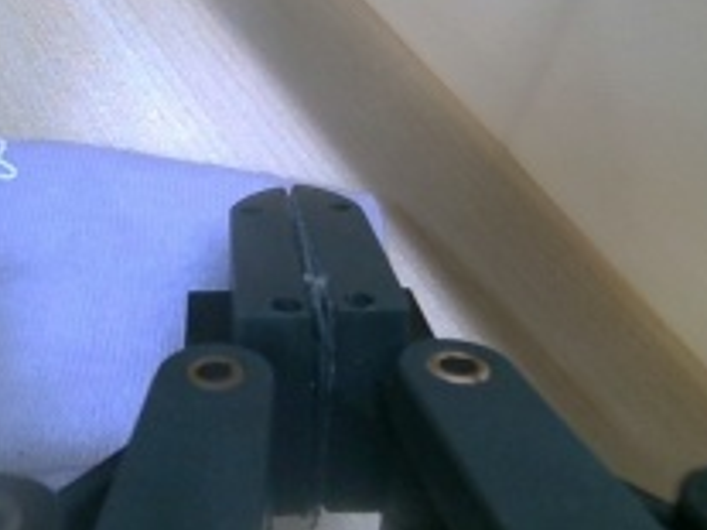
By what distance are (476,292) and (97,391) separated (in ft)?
0.224

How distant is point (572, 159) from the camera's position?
0.124 metres

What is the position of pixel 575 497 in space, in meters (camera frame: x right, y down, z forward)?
(0.015, 0.016, 0.055)

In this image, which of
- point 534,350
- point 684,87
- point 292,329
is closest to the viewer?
point 292,329

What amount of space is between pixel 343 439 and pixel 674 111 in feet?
0.196

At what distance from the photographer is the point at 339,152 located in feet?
0.456

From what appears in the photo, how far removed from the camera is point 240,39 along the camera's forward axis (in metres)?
0.147

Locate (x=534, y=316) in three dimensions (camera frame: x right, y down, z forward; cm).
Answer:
(2.9, 0.8, 13.1)

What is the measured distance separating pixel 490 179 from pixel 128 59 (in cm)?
7.4

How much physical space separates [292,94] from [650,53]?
0.067m

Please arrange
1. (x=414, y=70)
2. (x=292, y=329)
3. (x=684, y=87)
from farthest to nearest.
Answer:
1. (x=414, y=70)
2. (x=684, y=87)
3. (x=292, y=329)

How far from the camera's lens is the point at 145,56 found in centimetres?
14.3

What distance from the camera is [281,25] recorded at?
15.0 cm

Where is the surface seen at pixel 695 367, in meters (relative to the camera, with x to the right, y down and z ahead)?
(0.053, 0.016, 0.130)

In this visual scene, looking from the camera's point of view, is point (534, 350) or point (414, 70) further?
point (414, 70)

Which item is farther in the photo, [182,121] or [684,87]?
[182,121]

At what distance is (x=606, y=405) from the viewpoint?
0.415ft

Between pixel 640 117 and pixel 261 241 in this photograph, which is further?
pixel 640 117

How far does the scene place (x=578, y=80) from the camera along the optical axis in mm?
111

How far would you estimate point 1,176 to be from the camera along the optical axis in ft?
0.320

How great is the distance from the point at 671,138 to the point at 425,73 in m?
0.057

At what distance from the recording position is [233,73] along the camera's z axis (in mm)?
144

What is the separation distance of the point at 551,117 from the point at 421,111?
30 millimetres
